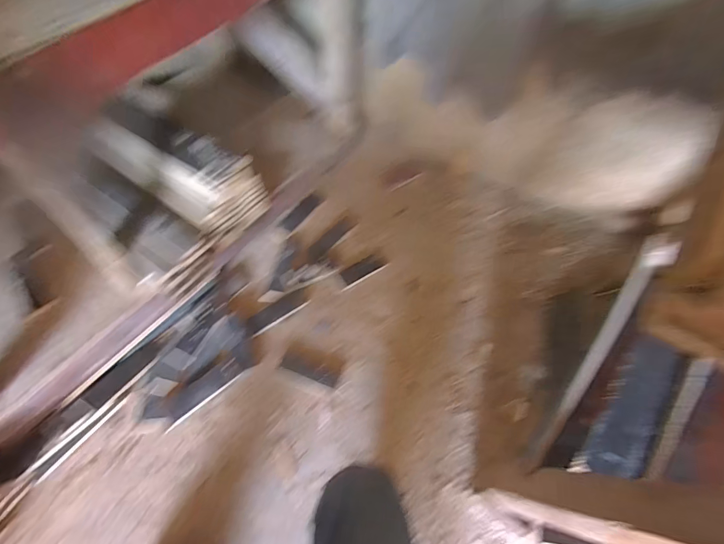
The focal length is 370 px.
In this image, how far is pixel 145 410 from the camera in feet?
2.61

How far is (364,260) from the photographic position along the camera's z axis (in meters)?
1.02

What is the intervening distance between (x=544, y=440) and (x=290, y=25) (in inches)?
45.17

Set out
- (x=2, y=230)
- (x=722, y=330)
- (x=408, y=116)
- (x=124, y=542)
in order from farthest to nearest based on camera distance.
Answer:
(x=408, y=116) → (x=2, y=230) → (x=124, y=542) → (x=722, y=330)

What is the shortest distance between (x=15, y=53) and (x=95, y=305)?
490mm

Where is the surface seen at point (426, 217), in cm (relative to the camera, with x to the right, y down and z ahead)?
(19.2, -16.2, 110.6)

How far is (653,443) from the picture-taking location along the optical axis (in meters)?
0.61

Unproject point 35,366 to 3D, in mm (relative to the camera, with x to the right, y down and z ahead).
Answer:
(-622, 181, 703)

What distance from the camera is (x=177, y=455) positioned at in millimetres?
757

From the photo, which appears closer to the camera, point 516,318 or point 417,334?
point 417,334

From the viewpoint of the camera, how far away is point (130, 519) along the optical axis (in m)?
0.69

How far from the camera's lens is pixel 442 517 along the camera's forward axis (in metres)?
0.72

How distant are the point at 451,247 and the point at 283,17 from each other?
776 mm

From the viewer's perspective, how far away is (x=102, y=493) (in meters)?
0.71

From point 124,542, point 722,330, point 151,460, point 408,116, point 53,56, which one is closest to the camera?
point 722,330

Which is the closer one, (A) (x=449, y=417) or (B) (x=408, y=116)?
(A) (x=449, y=417)

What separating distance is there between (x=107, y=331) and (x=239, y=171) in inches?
17.21

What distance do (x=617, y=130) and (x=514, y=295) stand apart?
1.477 ft

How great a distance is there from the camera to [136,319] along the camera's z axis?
80.4 cm

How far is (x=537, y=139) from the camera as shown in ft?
3.13

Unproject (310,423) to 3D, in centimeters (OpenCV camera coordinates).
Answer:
(-11.0, 32.5, 79.2)

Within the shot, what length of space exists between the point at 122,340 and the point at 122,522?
34.8cm
